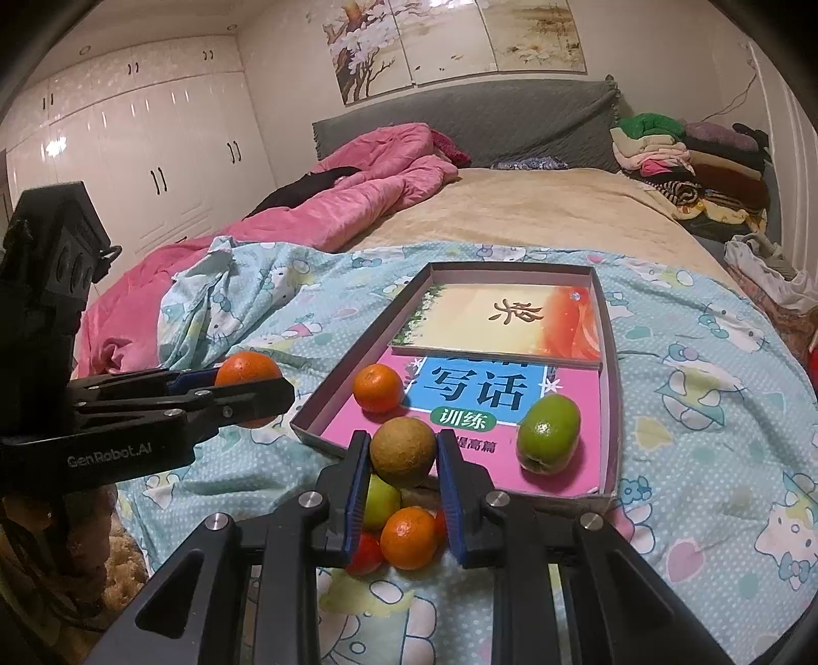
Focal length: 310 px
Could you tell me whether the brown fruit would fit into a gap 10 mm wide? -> No.
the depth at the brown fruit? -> About 105 mm.
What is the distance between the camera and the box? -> Roughly 182 mm from the viewpoint.
